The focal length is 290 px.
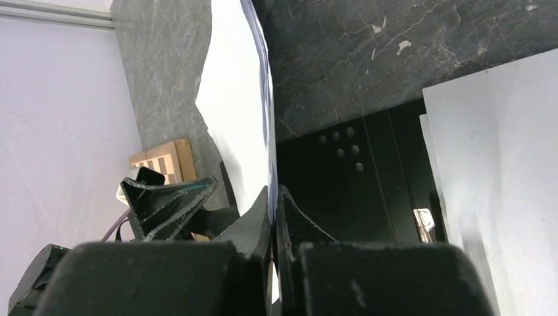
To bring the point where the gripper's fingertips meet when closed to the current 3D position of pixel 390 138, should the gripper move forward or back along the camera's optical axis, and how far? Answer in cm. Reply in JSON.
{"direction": "forward", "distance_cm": 6.1}

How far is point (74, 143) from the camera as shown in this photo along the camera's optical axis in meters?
0.617

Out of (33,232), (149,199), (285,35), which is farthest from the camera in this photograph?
(33,232)

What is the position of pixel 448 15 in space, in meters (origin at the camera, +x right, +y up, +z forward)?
(0.104, 0.087, 0.171)

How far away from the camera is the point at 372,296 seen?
0.098ft

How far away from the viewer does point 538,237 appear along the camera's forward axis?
0.158 metres

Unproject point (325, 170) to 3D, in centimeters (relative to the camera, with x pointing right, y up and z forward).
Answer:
(4.4, -1.0, 26.2)

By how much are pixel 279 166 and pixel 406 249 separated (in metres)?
0.274

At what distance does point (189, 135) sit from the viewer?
0.454m

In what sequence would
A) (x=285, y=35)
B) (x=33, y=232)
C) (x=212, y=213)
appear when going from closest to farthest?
(x=285, y=35), (x=212, y=213), (x=33, y=232)

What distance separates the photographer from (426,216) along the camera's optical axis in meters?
0.201

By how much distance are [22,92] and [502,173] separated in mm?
780

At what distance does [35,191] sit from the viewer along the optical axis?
1.856ft

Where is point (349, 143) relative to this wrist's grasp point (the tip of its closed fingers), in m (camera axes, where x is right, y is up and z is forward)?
(0.061, 0.030, 0.088)

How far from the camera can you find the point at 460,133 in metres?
0.173

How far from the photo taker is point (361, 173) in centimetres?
23.4

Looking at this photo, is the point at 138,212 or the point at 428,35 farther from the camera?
the point at 138,212

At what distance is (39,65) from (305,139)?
0.646 m

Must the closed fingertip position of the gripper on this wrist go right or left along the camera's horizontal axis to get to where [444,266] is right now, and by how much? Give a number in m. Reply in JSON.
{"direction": "right", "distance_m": 0.020}

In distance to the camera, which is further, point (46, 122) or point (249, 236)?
point (46, 122)

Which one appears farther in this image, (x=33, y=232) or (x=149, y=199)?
(x=33, y=232)

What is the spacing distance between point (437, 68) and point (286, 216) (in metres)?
0.150

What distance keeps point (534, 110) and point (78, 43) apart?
0.811 metres

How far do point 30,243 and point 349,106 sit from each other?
26.03 inches

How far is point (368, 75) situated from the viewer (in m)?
0.215

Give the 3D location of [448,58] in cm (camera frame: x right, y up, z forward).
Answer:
(10.6, 6.2, 17.5)

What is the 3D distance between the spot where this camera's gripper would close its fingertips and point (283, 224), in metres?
0.058
